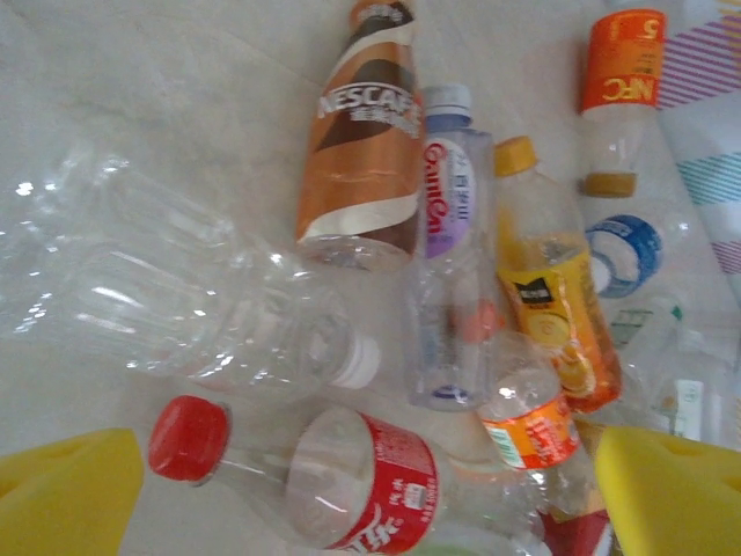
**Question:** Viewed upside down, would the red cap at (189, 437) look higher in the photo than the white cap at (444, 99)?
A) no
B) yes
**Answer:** B

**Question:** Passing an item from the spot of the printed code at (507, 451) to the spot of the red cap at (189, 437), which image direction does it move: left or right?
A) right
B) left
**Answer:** B

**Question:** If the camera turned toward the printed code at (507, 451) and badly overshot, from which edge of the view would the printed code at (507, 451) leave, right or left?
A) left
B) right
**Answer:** A

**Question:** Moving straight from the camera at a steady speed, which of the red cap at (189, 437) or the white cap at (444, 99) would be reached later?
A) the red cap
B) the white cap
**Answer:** B

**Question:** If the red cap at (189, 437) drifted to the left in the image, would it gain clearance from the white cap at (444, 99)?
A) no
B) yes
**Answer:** B

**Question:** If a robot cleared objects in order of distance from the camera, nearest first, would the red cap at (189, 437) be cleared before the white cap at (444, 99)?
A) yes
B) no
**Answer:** A

